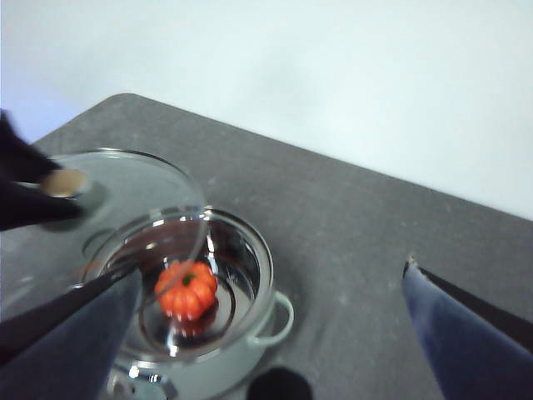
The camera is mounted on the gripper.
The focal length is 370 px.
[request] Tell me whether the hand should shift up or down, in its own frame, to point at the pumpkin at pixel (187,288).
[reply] Down.
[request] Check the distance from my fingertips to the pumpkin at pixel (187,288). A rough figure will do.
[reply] About 39 cm.
